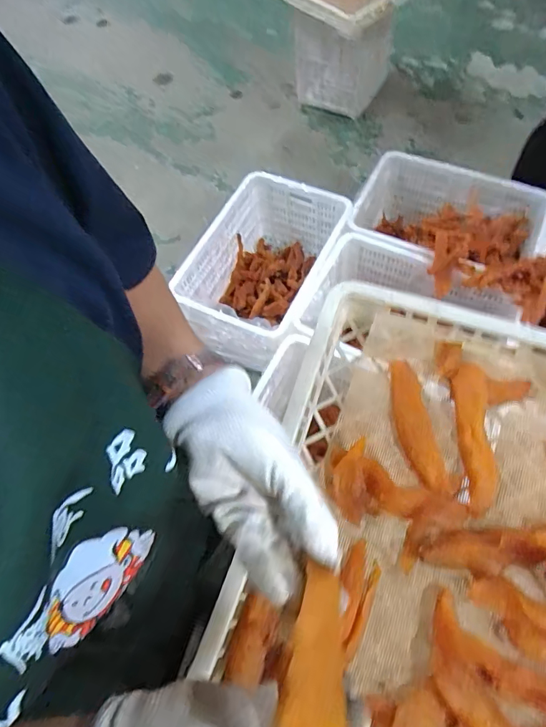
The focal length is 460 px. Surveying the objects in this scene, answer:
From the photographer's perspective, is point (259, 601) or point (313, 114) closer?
point (259, 601)

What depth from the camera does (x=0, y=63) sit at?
0.728 feet

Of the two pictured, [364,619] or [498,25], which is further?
[498,25]

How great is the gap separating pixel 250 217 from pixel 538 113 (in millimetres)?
1269

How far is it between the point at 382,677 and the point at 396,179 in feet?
4.708

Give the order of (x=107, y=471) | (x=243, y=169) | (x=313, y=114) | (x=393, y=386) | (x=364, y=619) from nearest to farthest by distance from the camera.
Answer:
(x=107, y=471)
(x=364, y=619)
(x=393, y=386)
(x=243, y=169)
(x=313, y=114)

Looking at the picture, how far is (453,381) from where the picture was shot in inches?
17.56

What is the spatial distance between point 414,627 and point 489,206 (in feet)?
4.386

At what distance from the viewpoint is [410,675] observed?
1.274ft

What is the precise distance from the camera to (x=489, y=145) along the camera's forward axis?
160.3cm

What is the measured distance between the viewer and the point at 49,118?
256 mm

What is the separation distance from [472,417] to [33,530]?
1.228 feet

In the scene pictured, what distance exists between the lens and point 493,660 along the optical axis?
36.3cm

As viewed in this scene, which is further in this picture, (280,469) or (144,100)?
(144,100)

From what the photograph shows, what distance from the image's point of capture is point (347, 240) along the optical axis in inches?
51.83

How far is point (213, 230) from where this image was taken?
134.7 cm

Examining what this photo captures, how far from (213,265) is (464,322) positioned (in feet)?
3.544

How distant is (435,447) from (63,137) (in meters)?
0.395

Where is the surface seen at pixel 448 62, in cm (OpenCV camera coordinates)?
(77.3, -132.2, 195.5)

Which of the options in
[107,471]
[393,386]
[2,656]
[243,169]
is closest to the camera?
[2,656]

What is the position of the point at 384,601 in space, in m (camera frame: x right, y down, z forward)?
(0.101, 0.216, 0.416)

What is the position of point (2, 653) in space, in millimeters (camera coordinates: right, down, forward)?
(-109, 117, 190)

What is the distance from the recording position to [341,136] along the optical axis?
1834mm
